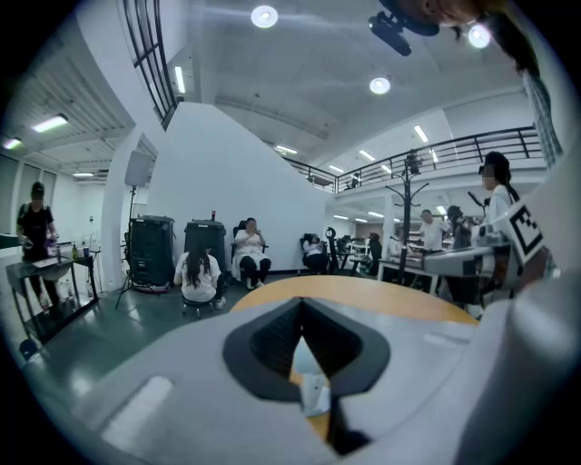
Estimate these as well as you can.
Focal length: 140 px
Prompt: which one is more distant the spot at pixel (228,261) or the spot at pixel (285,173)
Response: the spot at pixel (285,173)

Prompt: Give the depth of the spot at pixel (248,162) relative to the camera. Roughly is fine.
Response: approx. 2.2 m

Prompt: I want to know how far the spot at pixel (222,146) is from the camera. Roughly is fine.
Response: approx. 1.9 m

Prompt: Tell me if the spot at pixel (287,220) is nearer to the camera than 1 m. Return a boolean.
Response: false

